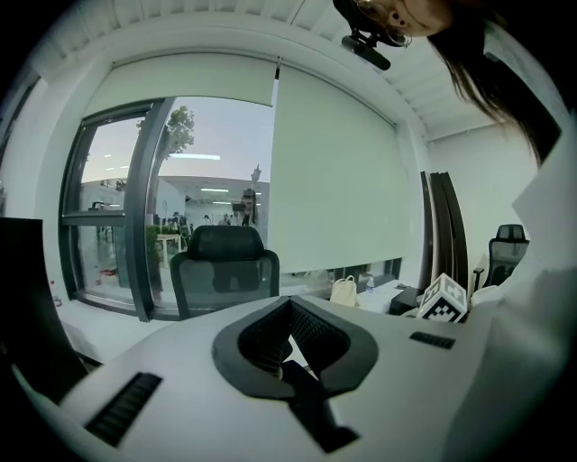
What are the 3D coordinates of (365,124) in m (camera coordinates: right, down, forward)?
(0.828, -1.151, 1.136)

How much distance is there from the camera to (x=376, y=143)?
1183 millimetres

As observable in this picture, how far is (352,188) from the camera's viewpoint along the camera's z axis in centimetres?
102.9

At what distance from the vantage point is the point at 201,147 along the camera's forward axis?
0.692 metres

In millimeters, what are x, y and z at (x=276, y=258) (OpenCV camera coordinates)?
(-70, 157, 734)

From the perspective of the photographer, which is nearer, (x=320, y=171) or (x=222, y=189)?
(x=222, y=189)

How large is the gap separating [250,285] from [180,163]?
84.0 centimetres

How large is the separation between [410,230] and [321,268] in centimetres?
143.8

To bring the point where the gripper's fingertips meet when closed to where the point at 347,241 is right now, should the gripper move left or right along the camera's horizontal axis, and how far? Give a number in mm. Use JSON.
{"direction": "right", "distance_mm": 447}

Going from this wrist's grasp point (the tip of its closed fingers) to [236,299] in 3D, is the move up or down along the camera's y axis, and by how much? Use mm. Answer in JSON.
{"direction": "down", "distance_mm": 261}

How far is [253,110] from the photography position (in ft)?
2.483

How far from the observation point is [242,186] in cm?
79.8

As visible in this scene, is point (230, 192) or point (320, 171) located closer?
point (230, 192)

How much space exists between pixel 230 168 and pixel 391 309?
1.634 meters

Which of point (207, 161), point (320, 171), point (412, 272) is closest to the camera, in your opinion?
point (207, 161)

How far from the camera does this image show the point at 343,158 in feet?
3.270

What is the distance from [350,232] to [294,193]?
540mm

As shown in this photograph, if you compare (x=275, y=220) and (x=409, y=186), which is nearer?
(x=275, y=220)

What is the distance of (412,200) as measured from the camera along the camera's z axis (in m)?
1.369

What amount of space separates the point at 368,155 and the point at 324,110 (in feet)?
1.938

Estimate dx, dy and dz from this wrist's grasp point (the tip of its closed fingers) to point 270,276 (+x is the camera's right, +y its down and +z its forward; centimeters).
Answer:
(-10.2, 18.6, 56.4)

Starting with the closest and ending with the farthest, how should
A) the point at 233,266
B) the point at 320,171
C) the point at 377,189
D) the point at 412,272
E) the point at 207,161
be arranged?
the point at 233,266 < the point at 207,161 < the point at 320,171 < the point at 377,189 < the point at 412,272

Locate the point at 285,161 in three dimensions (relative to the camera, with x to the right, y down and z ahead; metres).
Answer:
(-0.025, -0.449, 0.827)

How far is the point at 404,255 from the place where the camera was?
4.484 feet

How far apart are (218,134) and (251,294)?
0.967 m

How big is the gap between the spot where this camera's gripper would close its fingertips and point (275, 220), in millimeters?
720

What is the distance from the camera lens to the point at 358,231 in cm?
104.9
